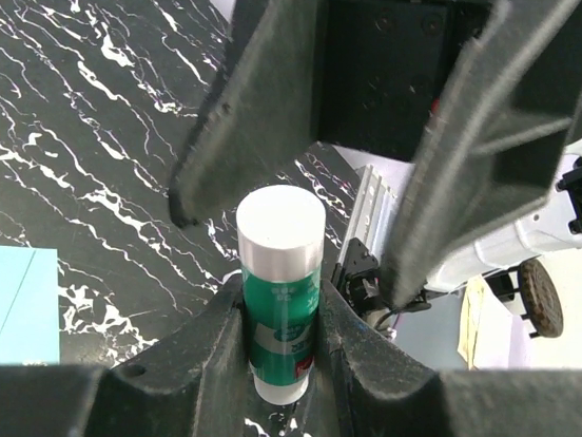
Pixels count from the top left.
- The surface at (x=464, y=356) vs the surface at (x=279, y=349), which is nearer the lens?
- Going with the surface at (x=279, y=349).
- Depth reading at the surface at (x=434, y=162)?
- The camera is 0.089 m from the surface at (x=434, y=162).
- How far off is the surface at (x=449, y=101) from whoever took this picture?
- That's 0.094 m.
- Depth check: is the surface at (x=467, y=340) in front of the surface at (x=103, y=292) from the camera's point of view?
- no
